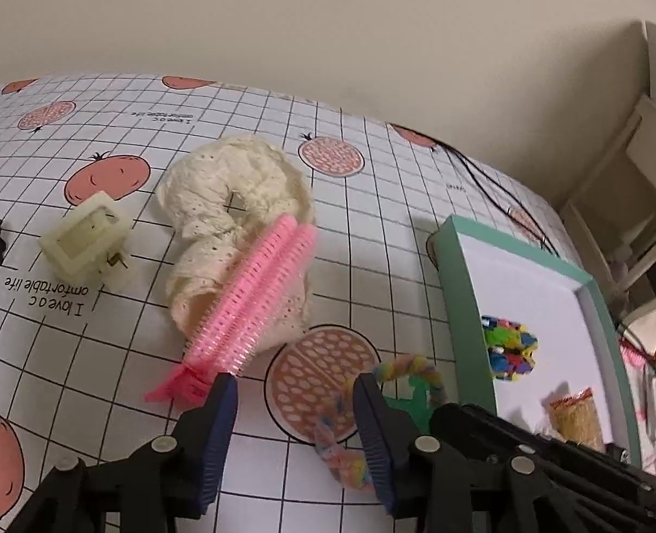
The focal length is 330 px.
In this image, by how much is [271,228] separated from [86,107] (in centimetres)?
30.6

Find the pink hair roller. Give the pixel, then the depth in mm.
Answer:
(250, 299), 138 mm

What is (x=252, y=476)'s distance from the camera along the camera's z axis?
12.6 centimetres

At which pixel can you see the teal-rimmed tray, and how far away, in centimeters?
(458, 294), 21.7 centimeters

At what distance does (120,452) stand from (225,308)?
8.6cm

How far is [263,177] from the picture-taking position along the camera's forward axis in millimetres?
192

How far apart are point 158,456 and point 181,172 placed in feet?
0.46

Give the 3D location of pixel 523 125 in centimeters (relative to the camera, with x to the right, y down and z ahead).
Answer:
(30.7, -22.5, 42.1)

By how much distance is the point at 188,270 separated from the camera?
14.3cm

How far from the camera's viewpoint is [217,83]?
34.9 cm

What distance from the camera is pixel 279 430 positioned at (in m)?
0.14

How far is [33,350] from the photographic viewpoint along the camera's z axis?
12.0 centimetres

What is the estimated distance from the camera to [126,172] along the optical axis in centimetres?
21.9

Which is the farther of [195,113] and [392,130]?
[392,130]

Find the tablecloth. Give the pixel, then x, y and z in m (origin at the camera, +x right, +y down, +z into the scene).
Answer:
[25,386], at (-0.153, 0.057, 0.108)

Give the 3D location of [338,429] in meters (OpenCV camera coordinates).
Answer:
(0.007, 0.082, 0.153)

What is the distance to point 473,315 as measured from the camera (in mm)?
194

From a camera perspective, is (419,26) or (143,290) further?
(419,26)

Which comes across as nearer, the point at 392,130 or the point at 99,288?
the point at 99,288

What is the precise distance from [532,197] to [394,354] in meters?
0.41

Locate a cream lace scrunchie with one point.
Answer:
[231,196]
